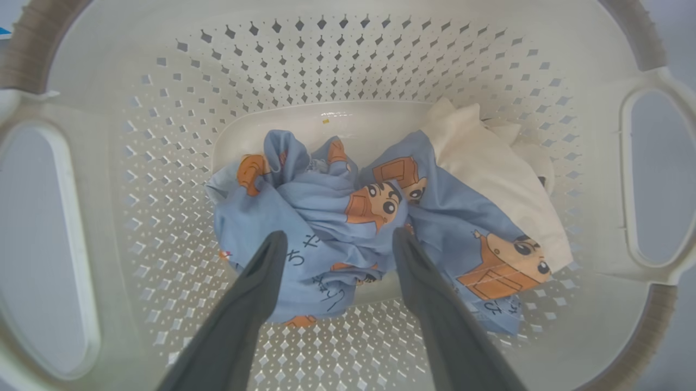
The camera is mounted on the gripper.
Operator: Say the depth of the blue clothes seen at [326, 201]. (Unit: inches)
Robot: Estimated at 5.8 in.
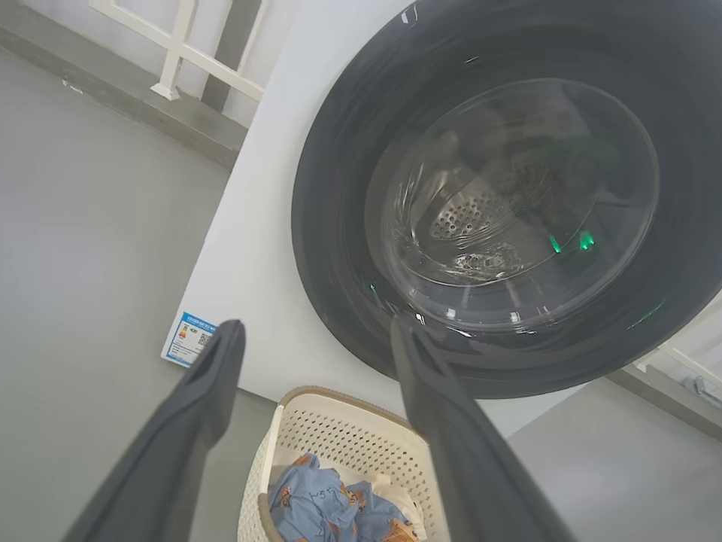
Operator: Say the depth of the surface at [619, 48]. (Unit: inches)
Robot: Estimated at 12.0 in.
